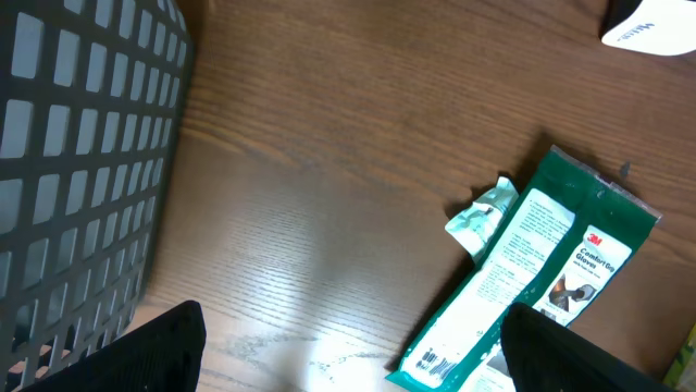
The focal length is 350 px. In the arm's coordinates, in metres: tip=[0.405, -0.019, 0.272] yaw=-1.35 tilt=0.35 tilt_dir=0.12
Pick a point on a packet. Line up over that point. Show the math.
Packet: pixel (472, 227)
Spot straight below the gripper: (339, 199)
Error right in the image: about 0.135 m
Error up in the image: about -0.025 m
Image right, in the arm's axes = (cos(yaw), sin(yaw)) = (cos(-1.35), sin(-1.35)) = (0.219, -0.976)
Image up, in the arm's axes = (-sin(yaw), cos(yaw)) = (0.976, 0.219)
Move = error right * image right + error up * image up = 0.135 * (0.219, -0.976) + (-0.025) * (0.976, 0.219) = (0.005, -0.137) m
Target = tip + move = (0.405, -0.019) + (0.005, -0.137) = (0.410, -0.156) m
Distance to move = sqrt(0.005^2 + (-0.137)^2) = 0.137 m
Already lined up (within 0.02 m)? 0.137 >= 0.02, so no
